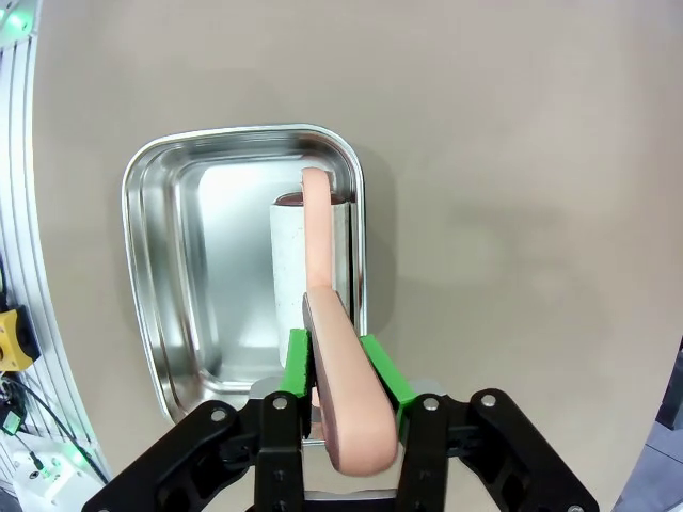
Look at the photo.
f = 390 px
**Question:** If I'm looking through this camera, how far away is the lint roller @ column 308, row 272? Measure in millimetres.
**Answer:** Somewhere near 185 millimetres.

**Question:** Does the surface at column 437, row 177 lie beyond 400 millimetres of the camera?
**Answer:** No

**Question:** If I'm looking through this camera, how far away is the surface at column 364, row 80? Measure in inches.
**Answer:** I'd say 8.9 inches.

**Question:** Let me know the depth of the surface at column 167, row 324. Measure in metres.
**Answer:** Depth: 0.227 metres.

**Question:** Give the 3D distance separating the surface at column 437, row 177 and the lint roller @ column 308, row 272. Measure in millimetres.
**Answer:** Estimated: 115 millimetres.

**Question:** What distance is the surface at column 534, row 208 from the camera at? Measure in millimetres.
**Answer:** Around 252 millimetres.

